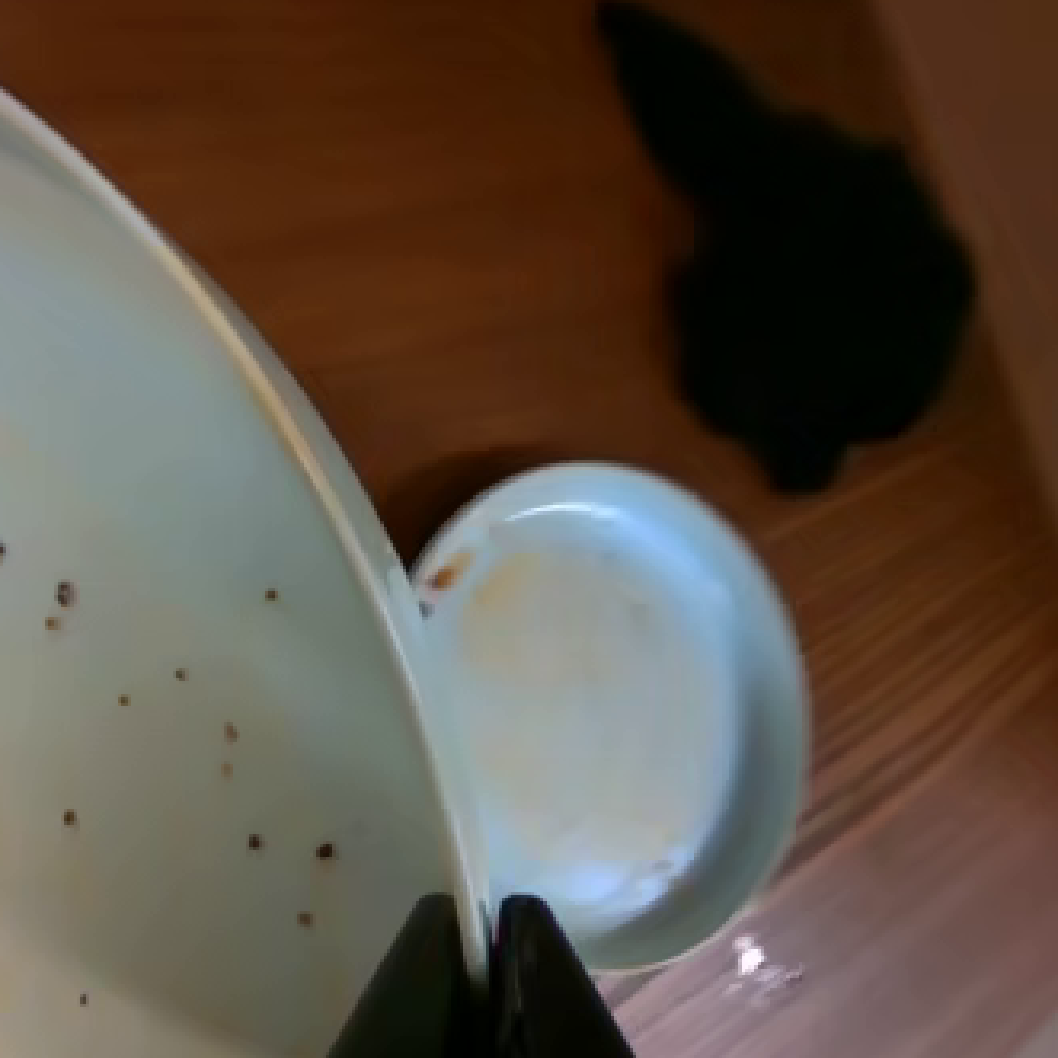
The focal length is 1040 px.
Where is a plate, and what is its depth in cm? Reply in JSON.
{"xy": [612, 660], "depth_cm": 40.9}
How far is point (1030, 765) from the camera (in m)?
0.538
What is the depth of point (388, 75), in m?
0.409
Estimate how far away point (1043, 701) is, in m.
0.552
